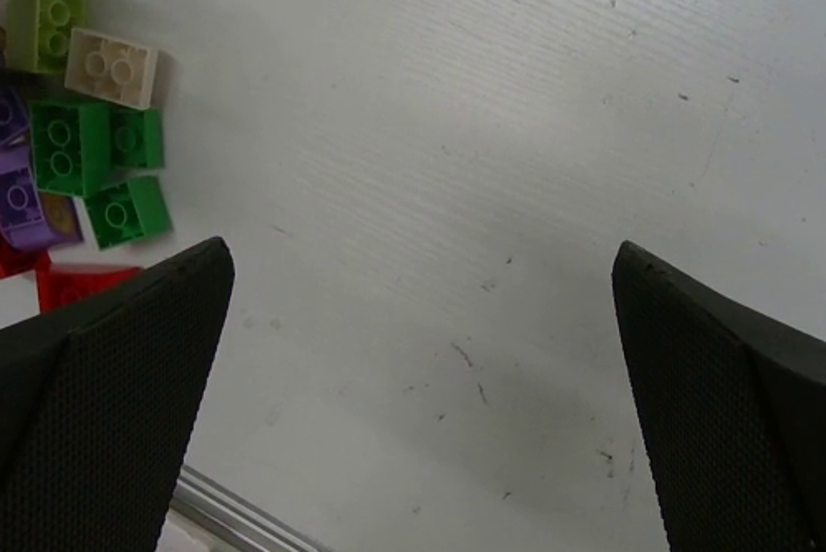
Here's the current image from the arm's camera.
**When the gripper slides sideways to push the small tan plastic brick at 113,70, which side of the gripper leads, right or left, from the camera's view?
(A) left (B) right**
(A) left

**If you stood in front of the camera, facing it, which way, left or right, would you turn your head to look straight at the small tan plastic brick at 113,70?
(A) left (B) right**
(B) right

